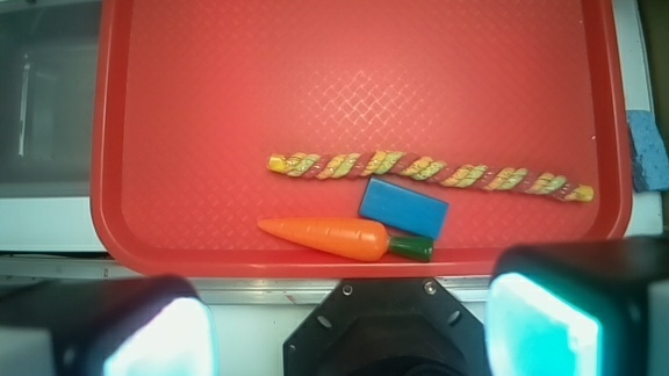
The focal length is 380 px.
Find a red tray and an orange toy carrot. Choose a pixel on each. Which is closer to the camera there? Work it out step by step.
Red tray: pixel (350, 22), depth ≈ 31.1 cm
Orange toy carrot: pixel (337, 233), depth ≈ 27.5 cm
Depths: 27.5 < 31.1
Closer: orange toy carrot
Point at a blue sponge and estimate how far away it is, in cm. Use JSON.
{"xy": [652, 151], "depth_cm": 29.2}
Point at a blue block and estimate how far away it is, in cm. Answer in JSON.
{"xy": [403, 207], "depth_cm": 28.1}
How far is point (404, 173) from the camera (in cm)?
28.7
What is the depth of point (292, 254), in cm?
28.4
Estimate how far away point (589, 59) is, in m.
0.308
